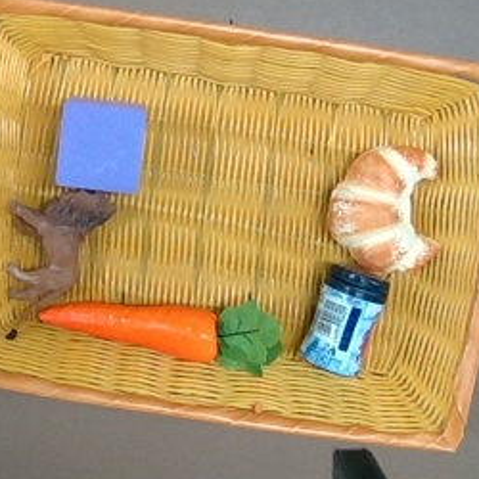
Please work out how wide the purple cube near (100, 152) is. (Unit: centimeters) I'd say 5.8 cm.
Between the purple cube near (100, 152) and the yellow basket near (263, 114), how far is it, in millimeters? Roughly 139 mm.
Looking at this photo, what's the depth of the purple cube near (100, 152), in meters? 0.525 m.
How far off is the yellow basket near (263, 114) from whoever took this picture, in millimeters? 583 mm.
